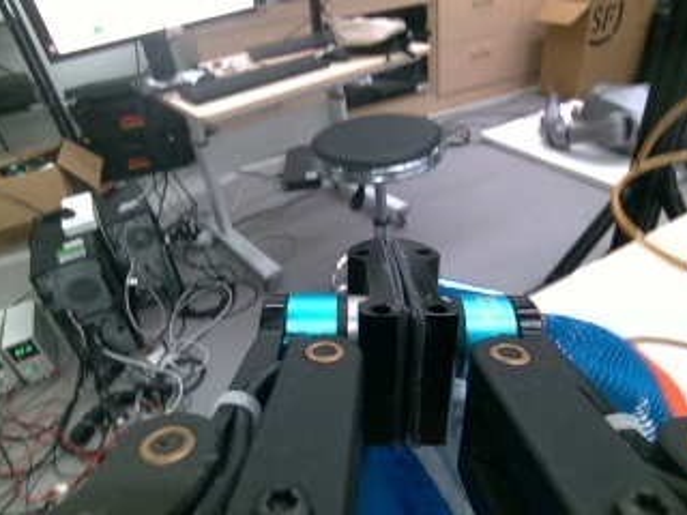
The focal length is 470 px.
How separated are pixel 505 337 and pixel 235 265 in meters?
1.684

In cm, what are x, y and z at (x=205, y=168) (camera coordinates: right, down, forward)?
(-47.9, -30.8, 161.1)

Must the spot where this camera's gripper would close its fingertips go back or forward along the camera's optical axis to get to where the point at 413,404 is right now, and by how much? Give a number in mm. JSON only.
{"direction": "back", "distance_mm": 26}

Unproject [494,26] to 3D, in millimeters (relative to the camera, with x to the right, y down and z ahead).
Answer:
(873, -1334, 2677)

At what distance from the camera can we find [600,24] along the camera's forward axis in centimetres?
245.2

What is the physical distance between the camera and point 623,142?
189.9cm

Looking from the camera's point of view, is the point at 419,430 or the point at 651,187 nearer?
the point at 419,430

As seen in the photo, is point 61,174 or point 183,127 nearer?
point 61,174

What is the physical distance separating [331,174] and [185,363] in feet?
2.323

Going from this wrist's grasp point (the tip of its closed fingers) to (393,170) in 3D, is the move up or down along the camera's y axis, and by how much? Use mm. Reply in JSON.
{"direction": "up", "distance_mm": 192}

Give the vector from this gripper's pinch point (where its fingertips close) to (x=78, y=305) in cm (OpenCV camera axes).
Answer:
(-73.0, 12.4, 114.7)

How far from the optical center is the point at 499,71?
9.331ft

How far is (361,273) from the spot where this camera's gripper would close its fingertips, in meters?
0.007

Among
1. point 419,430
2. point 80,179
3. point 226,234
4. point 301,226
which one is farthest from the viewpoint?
point 80,179

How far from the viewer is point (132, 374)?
4.301ft

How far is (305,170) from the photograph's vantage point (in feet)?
7.345

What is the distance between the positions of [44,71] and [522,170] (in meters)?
2.312

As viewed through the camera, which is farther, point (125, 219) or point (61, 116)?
point (61, 116)

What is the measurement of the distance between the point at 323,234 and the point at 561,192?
0.983 meters

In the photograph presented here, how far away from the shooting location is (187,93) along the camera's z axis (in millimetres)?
1259

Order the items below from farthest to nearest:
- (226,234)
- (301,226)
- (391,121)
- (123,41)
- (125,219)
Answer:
(301,226), (226,234), (125,219), (123,41), (391,121)

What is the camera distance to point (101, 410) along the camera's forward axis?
1.221 m

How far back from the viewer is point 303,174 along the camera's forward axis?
220.3 cm

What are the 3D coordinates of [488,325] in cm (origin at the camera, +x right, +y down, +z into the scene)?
(2.7, 1.3, 8.6)

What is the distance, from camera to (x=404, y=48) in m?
1.459

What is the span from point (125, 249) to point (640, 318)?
139.1 cm

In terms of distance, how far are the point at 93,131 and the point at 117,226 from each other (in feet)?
4.009
